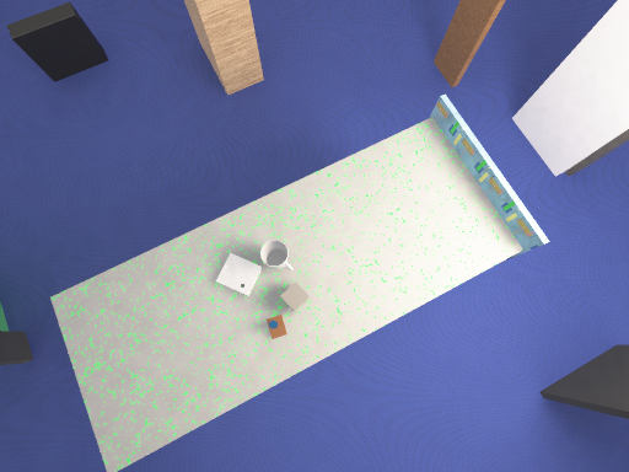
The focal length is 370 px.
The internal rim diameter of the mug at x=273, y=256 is 8.3 centimetres.
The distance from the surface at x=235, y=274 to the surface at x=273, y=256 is 13.6 centimetres.
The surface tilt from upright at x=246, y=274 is 90 deg.
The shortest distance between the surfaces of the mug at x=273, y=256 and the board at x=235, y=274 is 1.9 centimetres.
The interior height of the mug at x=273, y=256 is 8.3 centimetres.
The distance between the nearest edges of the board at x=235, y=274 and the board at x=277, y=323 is 9.5 centimetres.
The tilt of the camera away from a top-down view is 16 deg.
